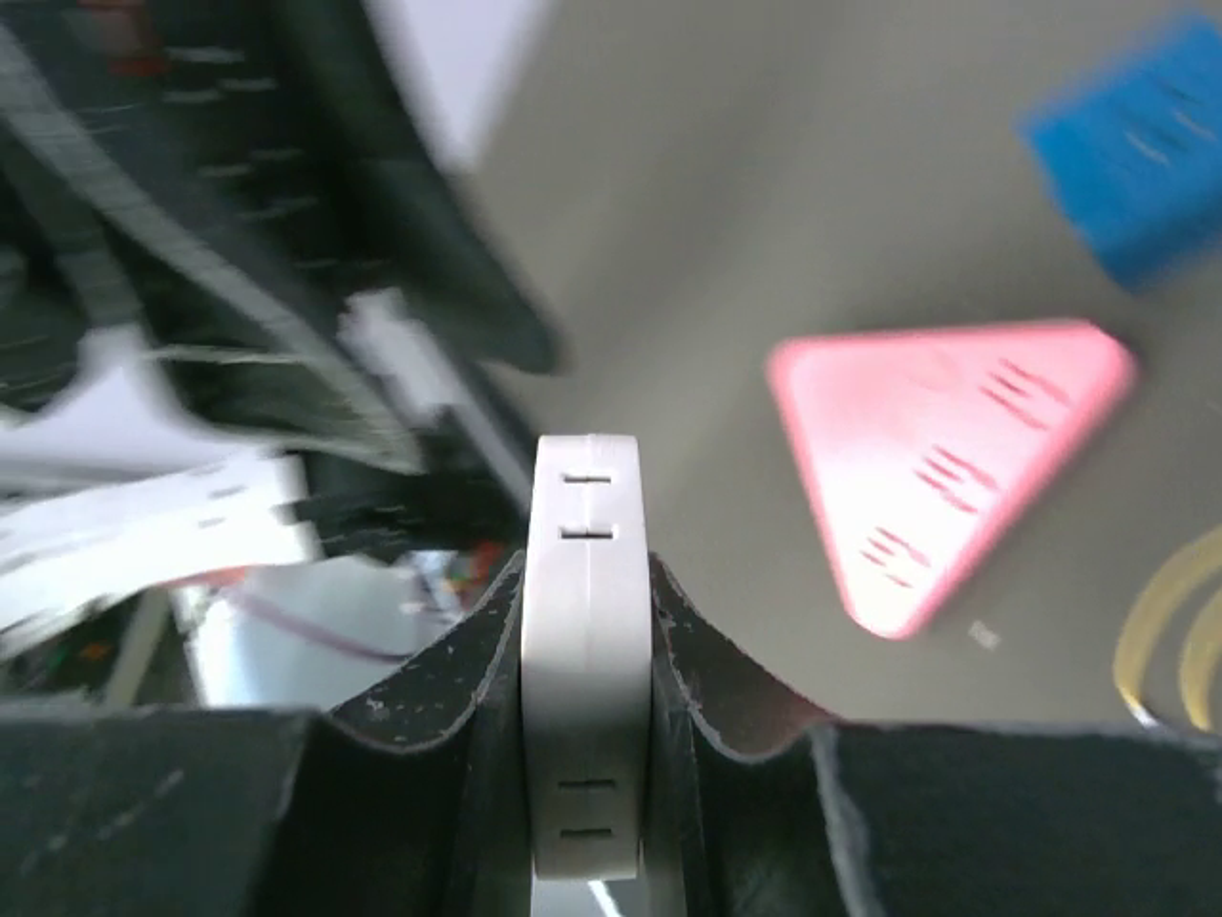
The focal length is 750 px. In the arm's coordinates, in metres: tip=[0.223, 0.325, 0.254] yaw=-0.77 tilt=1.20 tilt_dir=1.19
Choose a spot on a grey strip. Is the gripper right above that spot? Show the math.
Grey strip: at (58, 138)
Going straight down, the gripper lands at: (962, 581)
Error right in the picture ≈ -0.075 m
Error up in the picture ≈ 0.086 m
Picture right, in the arm's axes = (cos(yaw), sin(yaw)) = (cos(-0.77), sin(-0.77)) = (0.718, -0.696)
Picture up, in the arm's axes = (-sin(yaw), cos(yaw)) = (0.696, 0.718)
Move = error right * picture right + error up * picture up = -0.075 * (0.718, -0.696) + 0.086 * (0.696, 0.718) = (0.006, 0.114) m
New position = tip + move = (0.223, 0.325) + (0.006, 0.114) = (0.229, 0.439) m
Distance to move = sqrt(0.006^2 + 0.114^2) = 0.114 m
Lined up (within 0.02 m)? 0.114 >= 0.02, so no
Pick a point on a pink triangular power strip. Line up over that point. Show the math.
Pink triangular power strip: at (927, 434)
Going straight down, the gripper lands at: (962, 581)
Error right in the picture ≈ -0.005 m
Error up in the picture ≈ 0.060 m
Picture right, in the arm's axes = (cos(yaw), sin(yaw)) = (cos(-0.77), sin(-0.77)) = (0.718, -0.696)
Picture up, in the arm's axes = (-sin(yaw), cos(yaw)) = (0.696, 0.718)
Move = error right * picture right + error up * picture up = -0.005 * (0.718, -0.696) + 0.060 * (0.696, 0.718) = (0.038, 0.047) m
New position = tip + move = (0.223, 0.325) + (0.038, 0.047) = (0.261, 0.372) m
Distance to move = sqrt(0.038^2 + 0.047^2) = 0.060 m
Lined up already (within 0.02 m)? 0.060 >= 0.02, so no
